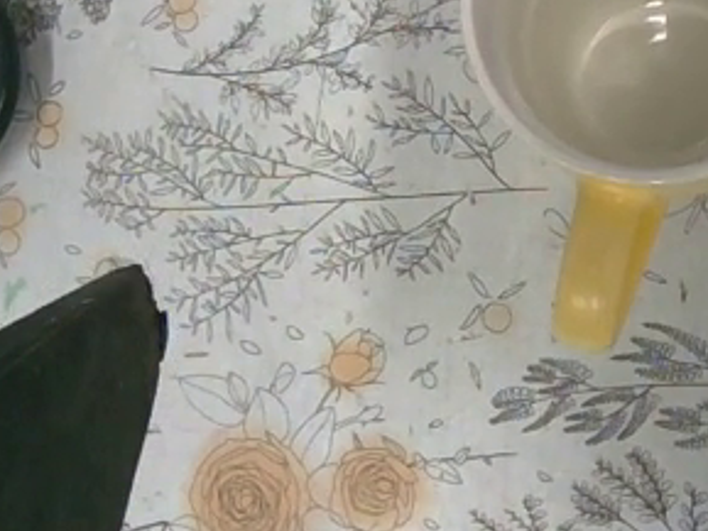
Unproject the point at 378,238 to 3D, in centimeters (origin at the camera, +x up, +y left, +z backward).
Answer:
(0.9, -0.9, -33.4)

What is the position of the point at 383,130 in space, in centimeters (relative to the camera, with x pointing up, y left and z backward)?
(4.3, -1.0, -33.4)

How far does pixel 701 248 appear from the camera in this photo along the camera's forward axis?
303 millimetres

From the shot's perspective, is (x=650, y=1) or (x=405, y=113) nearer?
(x=650, y=1)

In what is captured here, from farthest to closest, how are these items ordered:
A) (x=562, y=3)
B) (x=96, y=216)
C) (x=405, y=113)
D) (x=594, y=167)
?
1. (x=96, y=216)
2. (x=405, y=113)
3. (x=562, y=3)
4. (x=594, y=167)

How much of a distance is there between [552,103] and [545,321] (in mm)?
67

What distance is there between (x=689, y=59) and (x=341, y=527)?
17.7 centimetres

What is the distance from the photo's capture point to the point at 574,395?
0.314 m

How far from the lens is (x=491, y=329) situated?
322 mm

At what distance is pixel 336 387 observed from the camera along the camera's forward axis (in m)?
0.338

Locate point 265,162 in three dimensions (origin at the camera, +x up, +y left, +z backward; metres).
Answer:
(0.034, 0.028, -0.347)

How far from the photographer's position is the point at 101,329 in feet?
0.431

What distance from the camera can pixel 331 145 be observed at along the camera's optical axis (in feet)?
1.114

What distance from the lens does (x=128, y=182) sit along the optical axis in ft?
1.187

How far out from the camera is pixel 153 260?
35.8 cm

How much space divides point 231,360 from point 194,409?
2.0 cm

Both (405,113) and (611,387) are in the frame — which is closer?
(611,387)

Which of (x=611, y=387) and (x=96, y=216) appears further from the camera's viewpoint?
(x=96, y=216)

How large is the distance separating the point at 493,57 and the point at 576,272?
5.1 centimetres

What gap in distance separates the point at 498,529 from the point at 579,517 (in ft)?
0.080

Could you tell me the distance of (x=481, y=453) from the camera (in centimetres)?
32.3

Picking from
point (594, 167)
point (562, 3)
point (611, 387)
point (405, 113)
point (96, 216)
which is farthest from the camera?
point (96, 216)
